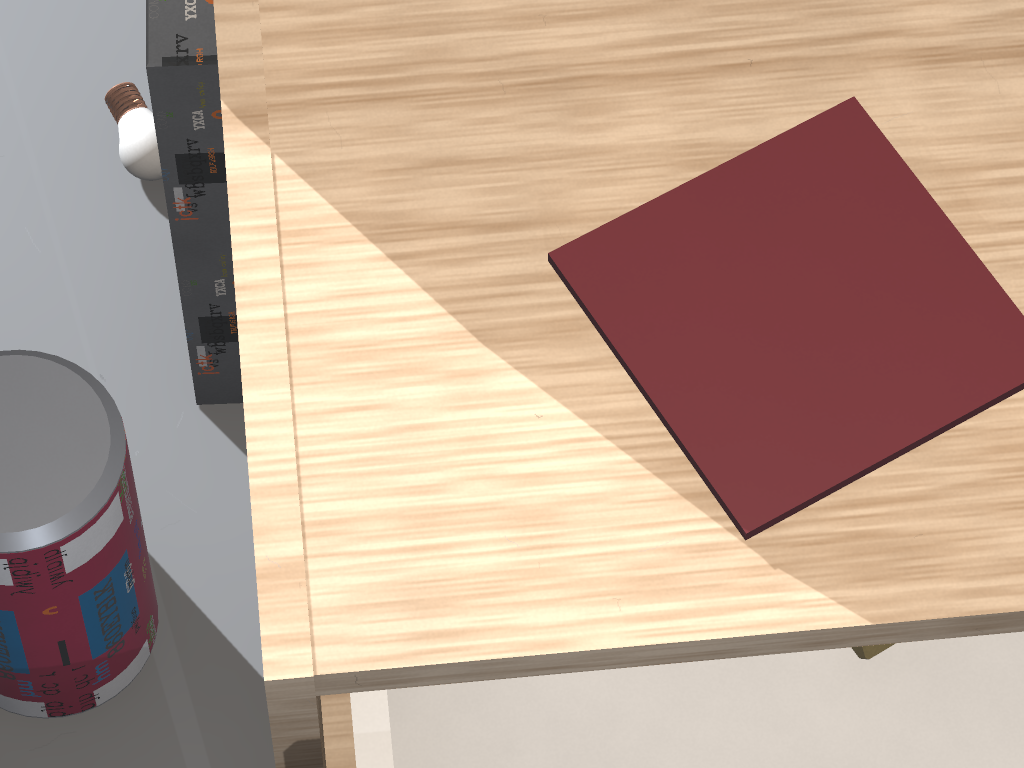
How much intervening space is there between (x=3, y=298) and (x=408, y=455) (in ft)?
1.499

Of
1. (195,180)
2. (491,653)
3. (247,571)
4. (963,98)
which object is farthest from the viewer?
(247,571)

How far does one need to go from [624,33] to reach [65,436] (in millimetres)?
279

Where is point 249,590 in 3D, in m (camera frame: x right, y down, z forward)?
(-0.083, 0.065, 1.176)

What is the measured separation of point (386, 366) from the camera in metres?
0.809

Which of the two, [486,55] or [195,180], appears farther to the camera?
[195,180]

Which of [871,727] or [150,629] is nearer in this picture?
[871,727]

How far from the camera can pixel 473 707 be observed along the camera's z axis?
891 mm

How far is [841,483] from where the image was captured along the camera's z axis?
792mm

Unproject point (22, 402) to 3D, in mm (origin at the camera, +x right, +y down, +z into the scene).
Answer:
(-141, 5, 1070)

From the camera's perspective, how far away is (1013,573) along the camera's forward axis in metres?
0.784

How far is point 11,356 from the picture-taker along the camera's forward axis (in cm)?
107.7

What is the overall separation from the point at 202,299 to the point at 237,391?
0.059 metres

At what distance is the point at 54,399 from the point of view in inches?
42.14

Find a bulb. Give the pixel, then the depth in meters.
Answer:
[135,131], 1.237 meters

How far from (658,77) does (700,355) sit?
7.5 cm

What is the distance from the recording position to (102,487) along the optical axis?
1.058 meters

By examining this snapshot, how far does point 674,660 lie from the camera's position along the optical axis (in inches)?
30.87
